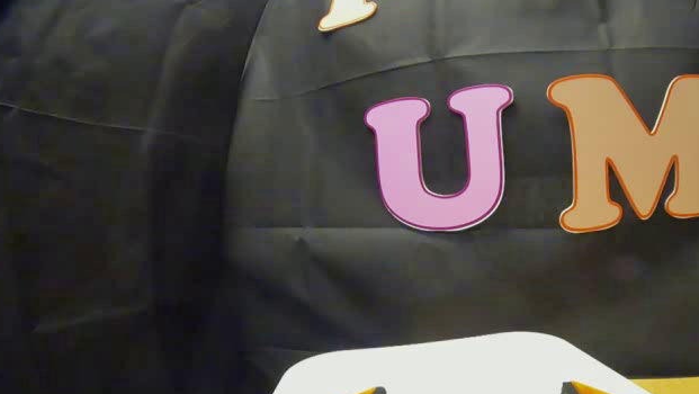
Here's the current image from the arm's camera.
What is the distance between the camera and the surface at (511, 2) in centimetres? 55.8 cm
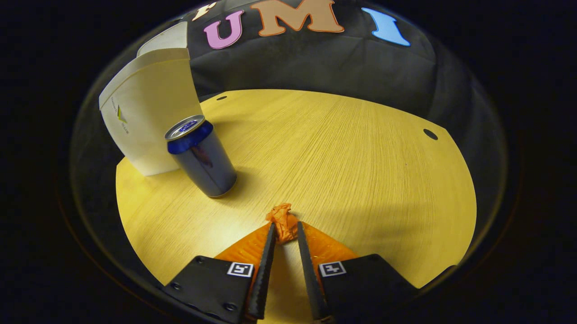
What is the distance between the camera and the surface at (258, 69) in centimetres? 48.9 cm
